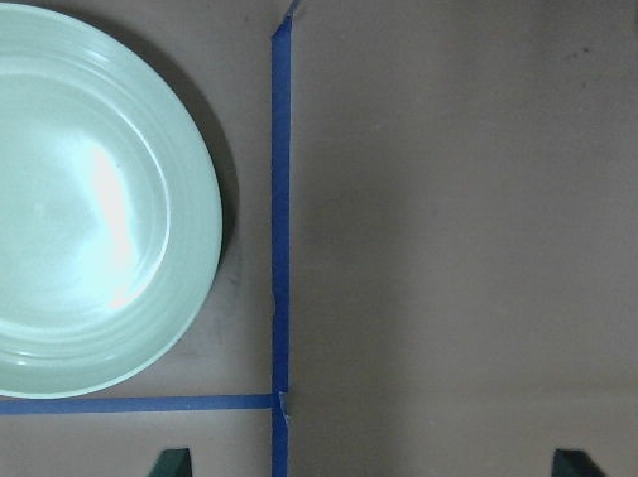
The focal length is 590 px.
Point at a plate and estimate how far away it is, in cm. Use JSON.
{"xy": [61, 197], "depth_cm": 30.9}
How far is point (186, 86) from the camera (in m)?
0.301
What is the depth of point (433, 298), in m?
0.348
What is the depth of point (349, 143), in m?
0.316
